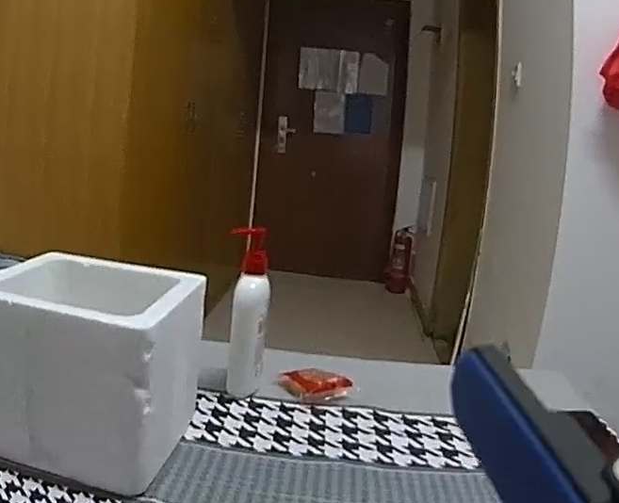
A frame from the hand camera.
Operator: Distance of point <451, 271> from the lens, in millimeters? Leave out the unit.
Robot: 3074
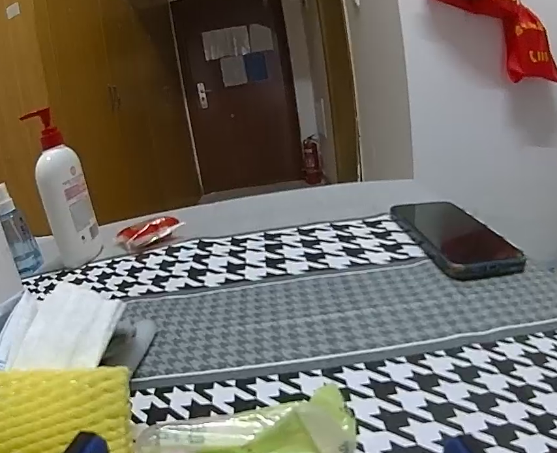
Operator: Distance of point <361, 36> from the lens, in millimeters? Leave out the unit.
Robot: 1694
